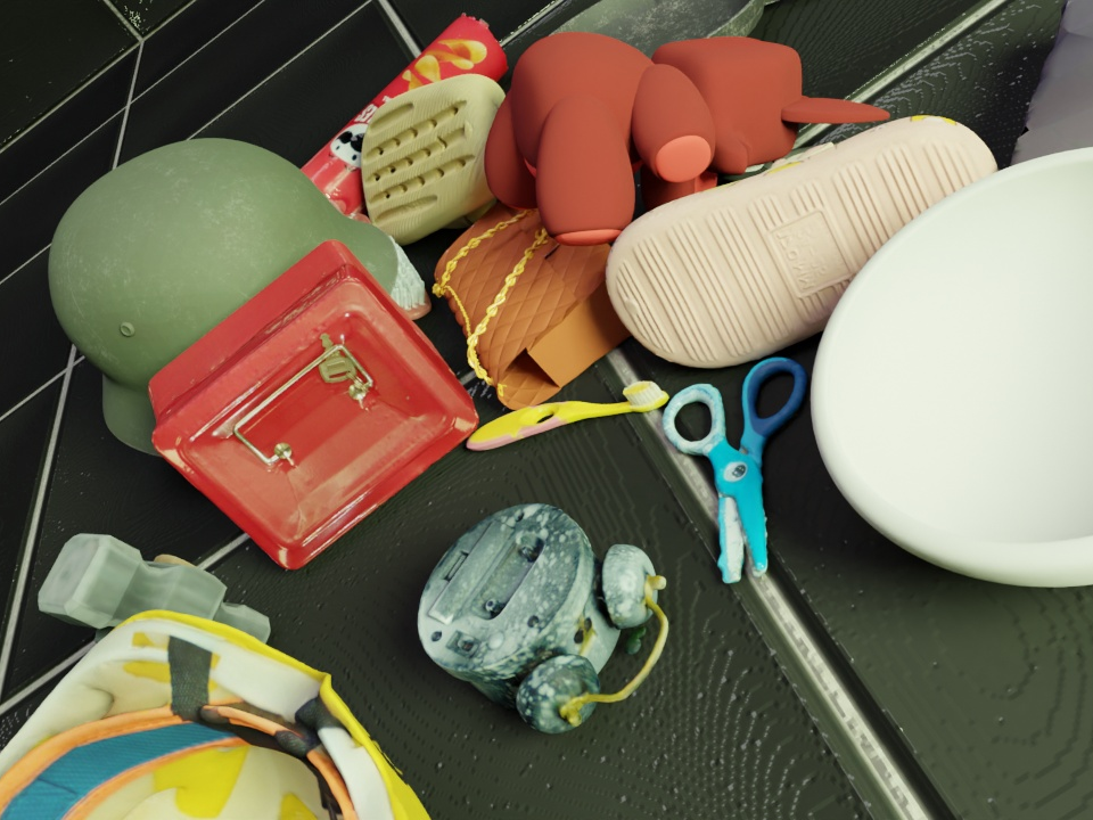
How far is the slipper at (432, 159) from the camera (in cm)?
79.7
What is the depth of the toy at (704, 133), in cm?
61.3
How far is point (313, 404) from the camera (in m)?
0.58
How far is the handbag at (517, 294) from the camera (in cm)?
67.4
